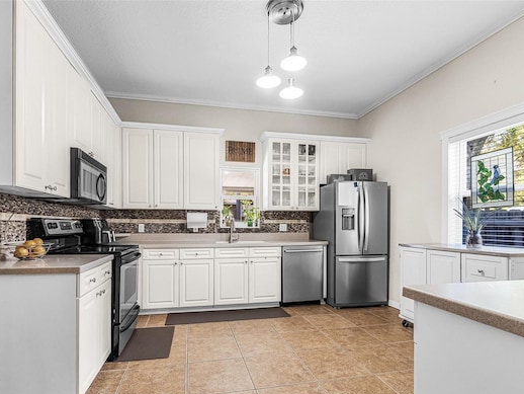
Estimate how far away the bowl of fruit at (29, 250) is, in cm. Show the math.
Endpoints: (13, 253), (48, 245)
True span ≈ 25.2 cm
Span in the image = sqrt((48 - 13)^2 + (253 - 245)^2) = 36 px
Focal length ≈ 310 px
Depth = focal length * true span / span in the image = 310 * 25.2 / 36 = 217.0 cm
